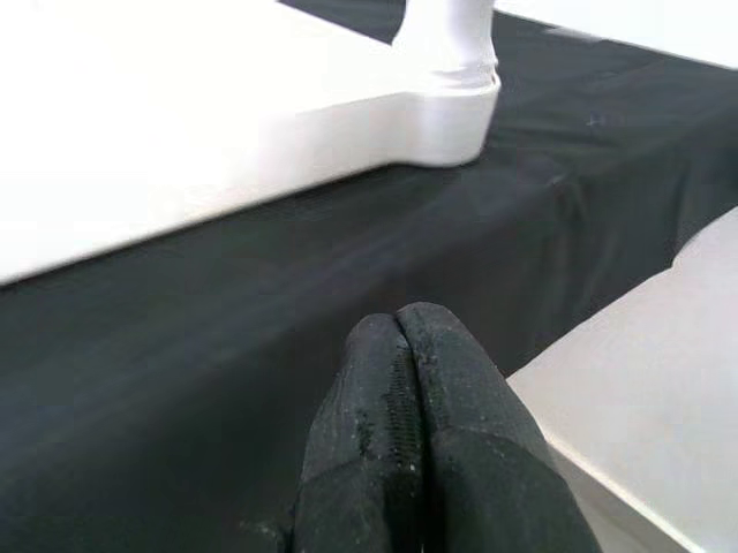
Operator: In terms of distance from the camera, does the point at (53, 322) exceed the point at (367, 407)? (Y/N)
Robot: Y
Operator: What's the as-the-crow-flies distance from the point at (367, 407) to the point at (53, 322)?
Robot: 145 mm
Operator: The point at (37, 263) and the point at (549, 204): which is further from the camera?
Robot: the point at (549, 204)
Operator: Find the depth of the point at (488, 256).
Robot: 233 mm
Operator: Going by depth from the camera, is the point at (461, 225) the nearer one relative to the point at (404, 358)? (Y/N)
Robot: N
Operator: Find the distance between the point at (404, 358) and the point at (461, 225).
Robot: 161 mm
